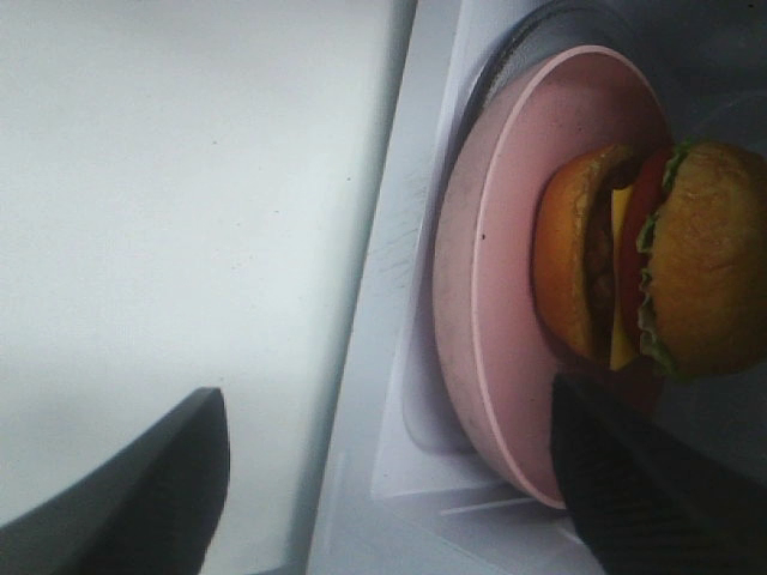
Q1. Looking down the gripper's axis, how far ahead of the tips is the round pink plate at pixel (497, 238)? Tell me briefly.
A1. Approx. 0.150m.

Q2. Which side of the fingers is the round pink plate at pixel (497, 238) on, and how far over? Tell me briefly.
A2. It comes to 0.054m to the right.

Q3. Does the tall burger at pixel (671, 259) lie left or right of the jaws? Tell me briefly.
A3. Right.

